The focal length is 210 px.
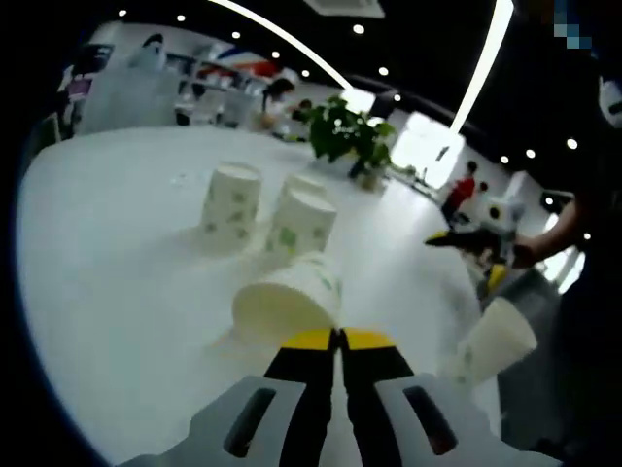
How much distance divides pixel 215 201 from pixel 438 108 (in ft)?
16.794

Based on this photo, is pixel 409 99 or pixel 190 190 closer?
pixel 190 190

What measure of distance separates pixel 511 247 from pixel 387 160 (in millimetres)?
606

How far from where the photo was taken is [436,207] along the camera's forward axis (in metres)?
1.540

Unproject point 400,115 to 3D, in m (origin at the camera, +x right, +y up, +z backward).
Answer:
(1.808, 3.313, -4.614)

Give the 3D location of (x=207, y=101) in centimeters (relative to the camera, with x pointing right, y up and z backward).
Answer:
(-141.8, 155.1, -162.4)

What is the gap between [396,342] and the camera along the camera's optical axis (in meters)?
0.202

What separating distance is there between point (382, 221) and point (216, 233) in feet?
1.432

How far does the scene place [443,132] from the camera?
4310 millimetres

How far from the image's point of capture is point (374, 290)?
0.271 metres

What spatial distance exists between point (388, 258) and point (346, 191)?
349 millimetres

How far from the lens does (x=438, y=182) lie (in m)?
4.690

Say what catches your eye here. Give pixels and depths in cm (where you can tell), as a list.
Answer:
- white table (117,282)
- paper cup (289,300): 11.4 cm

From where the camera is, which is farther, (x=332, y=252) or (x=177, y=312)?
(x=332, y=252)

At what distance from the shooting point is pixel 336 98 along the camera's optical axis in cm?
68.2

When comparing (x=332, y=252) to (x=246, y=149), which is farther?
(x=246, y=149)

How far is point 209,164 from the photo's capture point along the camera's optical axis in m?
0.396

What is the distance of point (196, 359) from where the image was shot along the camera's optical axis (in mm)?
106
